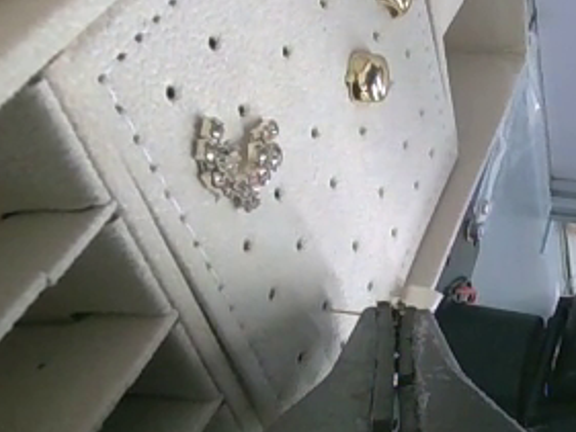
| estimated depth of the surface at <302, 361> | 6 in. |
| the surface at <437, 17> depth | 7 in. |
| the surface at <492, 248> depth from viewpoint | 22 in. |
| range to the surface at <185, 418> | 5 in. |
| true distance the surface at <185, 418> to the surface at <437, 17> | 5 in. |
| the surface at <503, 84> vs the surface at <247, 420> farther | The surface at <503, 84>. |
